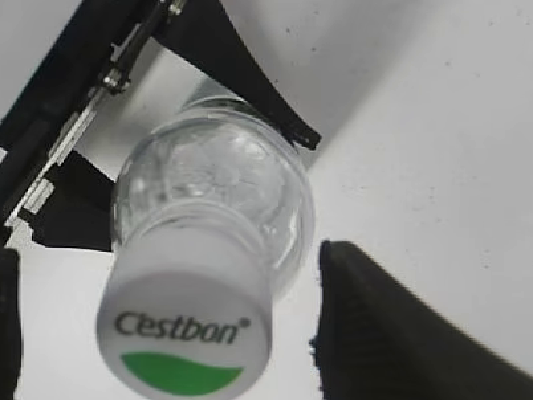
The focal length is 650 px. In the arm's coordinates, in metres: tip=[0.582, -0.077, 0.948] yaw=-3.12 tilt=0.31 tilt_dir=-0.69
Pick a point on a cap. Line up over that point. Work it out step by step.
Cap: at (182, 331)
Spot straight below the gripper: (169, 297)
Offset right in the picture: about 0.004 m
Offset up in the picture: about -0.002 m
Picture right, in the arm's axes = (cos(yaw), sin(yaw)) = (cos(-3.12), sin(-3.12)) = (-1.000, -0.022)
Picture up, in the arm's axes = (-sin(yaw), cos(yaw)) = (0.022, -1.000)
Move = offset right * picture right + offset up * picture up = 0.004 * (-1.000, -0.022) + (-0.002) * (0.022, -1.000) = (-0.004, 0.002) m
Target = tip + move = (0.582, -0.077) + (-0.004, 0.002) = (0.578, -0.075) m
Length of the move = sqrt((-0.004)^2 + 0.002^2) = 0.004 m
Lined up before moving (within 0.02 m)? 0.004 < 0.02, so yes
